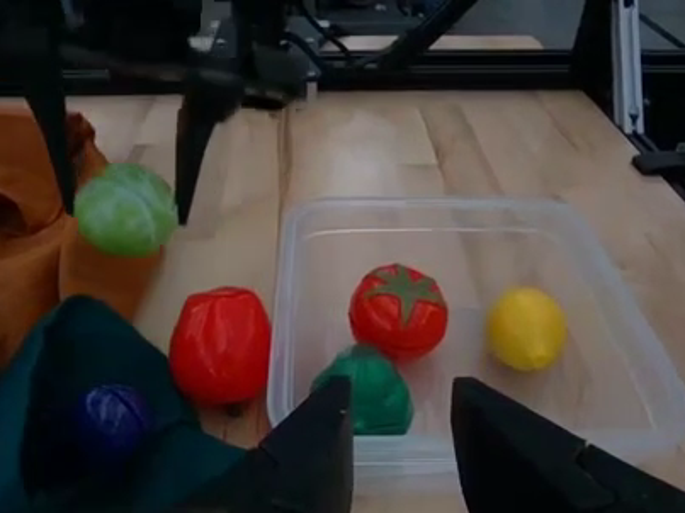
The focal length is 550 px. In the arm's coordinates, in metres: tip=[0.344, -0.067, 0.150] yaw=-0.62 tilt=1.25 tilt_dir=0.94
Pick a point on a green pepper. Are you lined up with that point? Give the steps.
Green pepper: pixel (367, 389)
Going straight down, the gripper lands: below the image
Gap right in the image ≈ -0.001 m
Gap up in the image ≈ 0.099 m
Image right, in the arm's axes = (cos(yaw), sin(yaw)) = (cos(-0.62), sin(-0.62)) = (0.814, -0.581)
Image up, in the arm's axes = (-sin(yaw), cos(yaw)) = (0.581, 0.814)
Move = gap right * image right + gap up * image up = -0.001 * (0.814, -0.581) + 0.099 * (0.581, 0.814) = (0.057, 0.081) m
Goal = tip + move = (0.344, -0.067) + (0.057, 0.081) = (0.401, 0.014) m
Distance to move = sqrt(0.057^2 + 0.081^2) = 0.099 m
Lined up (within 0.02 m)? 0.099 >= 0.02, so no
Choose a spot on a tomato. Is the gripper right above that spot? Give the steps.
Tomato: pixel (398, 310)
Going straight down, the gripper lands: below the image
Gap right in the image ≈ 0.015 m
Gap up in the image ≈ 0.147 m
Image right, in the arm's axes = (cos(yaw), sin(yaw)) = (cos(-0.62), sin(-0.62)) = (0.814, -0.581)
Image up, in the arm's axes = (-sin(yaw), cos(yaw)) = (0.581, 0.814)
Move = gap right * image right + gap up * image up = 0.015 * (0.814, -0.581) + 0.147 * (0.581, 0.814) = (0.098, 0.111) m
Goal = tip + move = (0.344, -0.067) + (0.098, 0.111) = (0.442, 0.044) m
Distance to move = sqrt(0.098^2 + 0.111^2) = 0.148 m
Lined up (within 0.02 m)? 0.148 >= 0.02, so no
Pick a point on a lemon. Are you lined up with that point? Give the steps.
Lemon: pixel (526, 326)
Going straight down, the gripper lands: below the image
Gap right in the image ≈ 0.083 m
Gap up in the image ≈ 0.147 m
Image right, in the arm's axes = (cos(yaw), sin(yaw)) = (cos(-0.62), sin(-0.62)) = (0.814, -0.581)
Image up, in the arm's axes = (-sin(yaw), cos(yaw)) = (0.581, 0.814)
Move = gap right * image right + gap up * image up = 0.083 * (0.814, -0.581) + 0.147 * (0.581, 0.814) = (0.153, 0.071) m
Goal = tip + move = (0.344, -0.067) + (0.153, 0.071) = (0.497, 0.004) m
Distance to move = sqrt(0.153^2 + 0.071^2) = 0.169 m
Lined up (within 0.02 m)? 0.169 >= 0.02, so no
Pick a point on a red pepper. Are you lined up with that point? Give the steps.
Red pepper: pixel (220, 345)
Going straight down, the gripper lands: below the image
Gap right in the image ≈ -0.072 m
Gap up in the image ≈ 0.125 m
Image right, in the arm's axes = (cos(yaw), sin(yaw)) = (cos(-0.62), sin(-0.62)) = (0.814, -0.581)
Image up, in the arm's axes = (-sin(yaw), cos(yaw)) = (0.581, 0.814)
Move = gap right * image right + gap up * image up = -0.072 * (0.814, -0.581) + 0.125 * (0.581, 0.814) = (0.014, 0.144) m
Goal = tip + move = (0.344, -0.067) + (0.014, 0.144) = (0.358, 0.077) m
Distance to move = sqrt(0.014^2 + 0.144^2) = 0.145 m
Lined up (within 0.02 m)? 0.145 >= 0.02, so no
